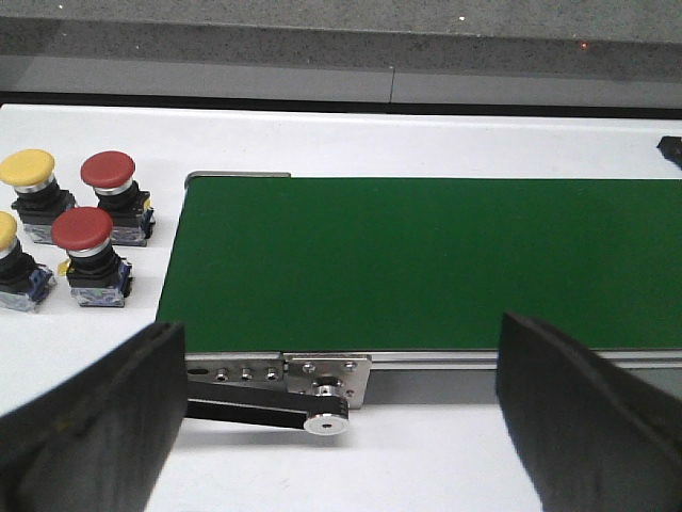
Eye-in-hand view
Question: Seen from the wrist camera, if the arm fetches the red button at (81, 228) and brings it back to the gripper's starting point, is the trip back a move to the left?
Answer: no

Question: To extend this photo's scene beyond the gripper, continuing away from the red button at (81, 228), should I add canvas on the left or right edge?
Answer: right

